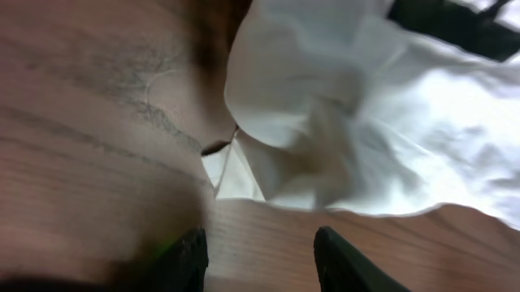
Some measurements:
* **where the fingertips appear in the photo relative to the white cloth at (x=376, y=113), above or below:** below
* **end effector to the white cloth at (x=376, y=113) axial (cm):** 7.5
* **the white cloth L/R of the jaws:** right
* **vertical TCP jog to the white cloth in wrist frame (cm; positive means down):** -2.3
